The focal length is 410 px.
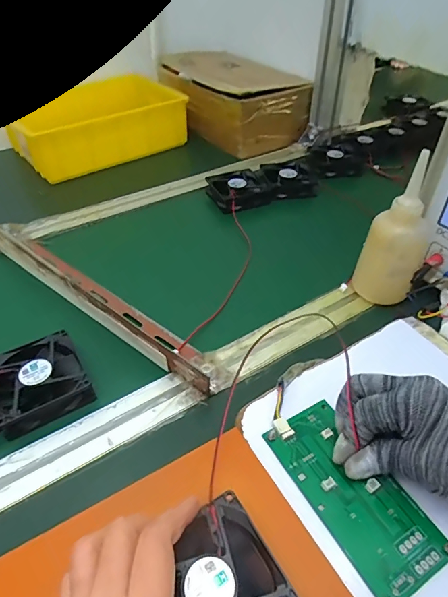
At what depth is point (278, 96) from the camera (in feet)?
2.33

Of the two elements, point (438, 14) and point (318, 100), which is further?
point (318, 100)

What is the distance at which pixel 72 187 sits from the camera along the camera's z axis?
817 millimetres

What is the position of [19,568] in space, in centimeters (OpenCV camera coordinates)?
(-13.3, 17.6, 26.9)

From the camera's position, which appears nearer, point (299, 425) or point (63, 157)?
point (299, 425)

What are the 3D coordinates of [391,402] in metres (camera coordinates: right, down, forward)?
(0.113, 0.070, 0.278)

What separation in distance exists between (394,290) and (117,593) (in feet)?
1.22

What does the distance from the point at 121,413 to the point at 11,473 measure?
0.310 feet

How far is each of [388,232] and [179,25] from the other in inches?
32.71

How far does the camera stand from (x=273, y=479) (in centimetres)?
30.6

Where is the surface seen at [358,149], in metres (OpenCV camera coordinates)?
(0.239, -0.265, 0.730)

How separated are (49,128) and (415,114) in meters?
0.70

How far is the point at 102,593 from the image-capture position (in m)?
0.21

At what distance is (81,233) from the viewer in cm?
59.5

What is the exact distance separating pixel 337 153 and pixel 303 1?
25.3 centimetres

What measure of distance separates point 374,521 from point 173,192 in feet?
1.68

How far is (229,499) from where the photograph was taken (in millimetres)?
269

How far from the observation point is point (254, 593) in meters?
0.24

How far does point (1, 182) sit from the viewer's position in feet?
2.48

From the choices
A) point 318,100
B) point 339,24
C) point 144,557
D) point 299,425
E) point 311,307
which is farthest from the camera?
point 318,100

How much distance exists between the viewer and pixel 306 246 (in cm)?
65.7

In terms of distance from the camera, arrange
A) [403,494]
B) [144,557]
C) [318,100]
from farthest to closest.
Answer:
[318,100] → [403,494] → [144,557]

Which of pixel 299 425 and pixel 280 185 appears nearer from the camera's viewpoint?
pixel 299 425
